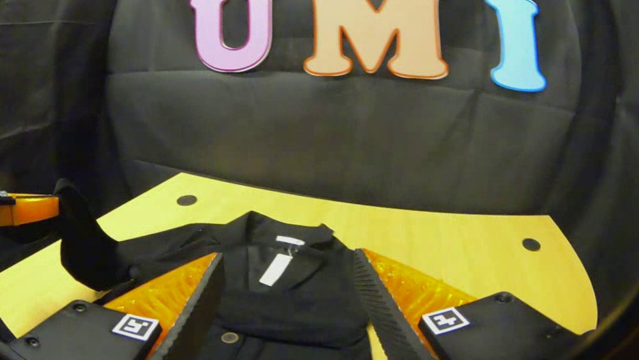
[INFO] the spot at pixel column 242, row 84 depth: 71.3 centimeters
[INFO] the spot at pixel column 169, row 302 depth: 8.8 centimeters
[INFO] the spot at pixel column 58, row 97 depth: 60.2 centimeters
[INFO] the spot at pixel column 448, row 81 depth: 60.0 centimeters
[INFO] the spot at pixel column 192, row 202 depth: 66.5 centimeters
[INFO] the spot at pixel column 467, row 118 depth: 62.3 centimeters
